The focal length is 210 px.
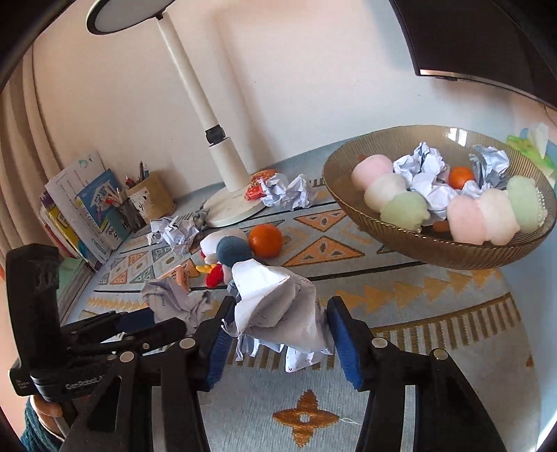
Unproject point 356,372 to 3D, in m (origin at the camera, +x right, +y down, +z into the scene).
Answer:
(0.028, 0.046, 0.065)

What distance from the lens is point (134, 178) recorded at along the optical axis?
49.8cm

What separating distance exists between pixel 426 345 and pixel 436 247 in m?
0.074

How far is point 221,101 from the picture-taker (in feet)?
1.146

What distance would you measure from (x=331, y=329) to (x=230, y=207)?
294 mm

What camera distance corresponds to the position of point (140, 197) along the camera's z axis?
0.427m

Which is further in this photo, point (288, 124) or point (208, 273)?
point (288, 124)

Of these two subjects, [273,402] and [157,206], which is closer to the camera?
[273,402]

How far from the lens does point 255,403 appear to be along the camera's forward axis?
0.129 m

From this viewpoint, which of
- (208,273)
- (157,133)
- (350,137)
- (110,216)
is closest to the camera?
(208,273)

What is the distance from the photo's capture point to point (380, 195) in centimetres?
20.3

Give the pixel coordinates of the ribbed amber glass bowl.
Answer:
(348,205)

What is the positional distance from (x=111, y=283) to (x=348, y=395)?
48.0 centimetres

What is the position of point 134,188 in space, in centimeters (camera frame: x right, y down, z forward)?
(-35.0, -13.9, 41.2)

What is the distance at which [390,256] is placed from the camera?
0.190m

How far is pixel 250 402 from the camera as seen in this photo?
131mm

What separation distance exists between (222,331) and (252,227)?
0.235 metres

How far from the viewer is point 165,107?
0.360 meters
